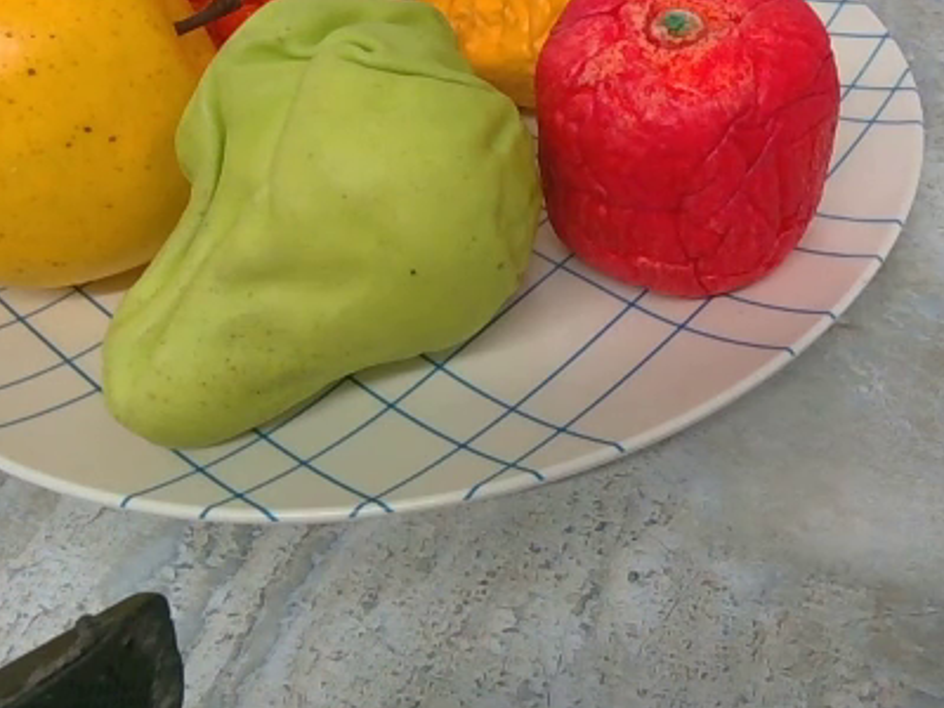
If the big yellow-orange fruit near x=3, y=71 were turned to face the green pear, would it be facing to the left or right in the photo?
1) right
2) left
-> 1)
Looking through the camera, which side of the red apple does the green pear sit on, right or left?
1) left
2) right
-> 1)
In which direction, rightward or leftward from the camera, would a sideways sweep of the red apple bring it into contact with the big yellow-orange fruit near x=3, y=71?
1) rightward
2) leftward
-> 2)
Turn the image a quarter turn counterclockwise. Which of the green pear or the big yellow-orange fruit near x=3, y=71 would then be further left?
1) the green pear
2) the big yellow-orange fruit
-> 2)
